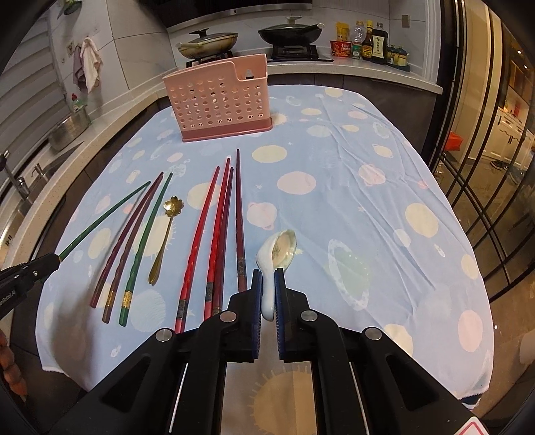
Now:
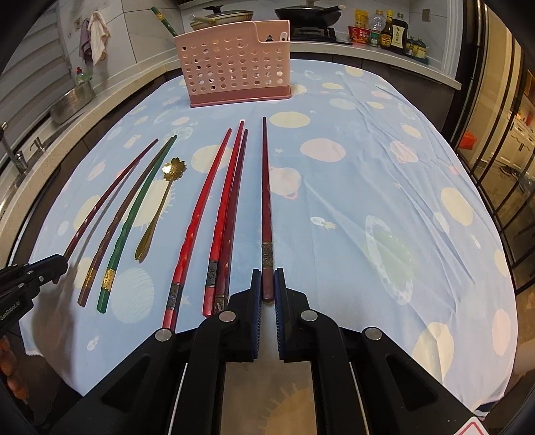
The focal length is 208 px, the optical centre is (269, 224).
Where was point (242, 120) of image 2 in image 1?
[229, 158]
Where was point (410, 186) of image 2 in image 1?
[374, 208]
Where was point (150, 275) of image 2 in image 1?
[161, 295]
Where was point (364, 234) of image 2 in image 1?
[327, 255]
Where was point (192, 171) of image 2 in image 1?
[188, 207]
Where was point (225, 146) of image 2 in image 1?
[215, 184]
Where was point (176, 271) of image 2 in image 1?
[182, 291]
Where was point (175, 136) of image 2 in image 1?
[170, 174]
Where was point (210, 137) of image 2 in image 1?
[202, 174]
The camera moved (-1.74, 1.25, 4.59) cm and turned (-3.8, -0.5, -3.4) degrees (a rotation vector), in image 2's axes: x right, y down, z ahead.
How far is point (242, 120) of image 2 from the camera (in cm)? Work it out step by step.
Match in image 1: (229, 158)
Lens distortion: too large to triangulate
Estimated depth ≈ 25.4 cm
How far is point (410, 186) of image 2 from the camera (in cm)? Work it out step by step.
Match in image 1: (374, 208)
Lens distortion: too large to triangulate
Estimated depth ≈ 17.4 cm
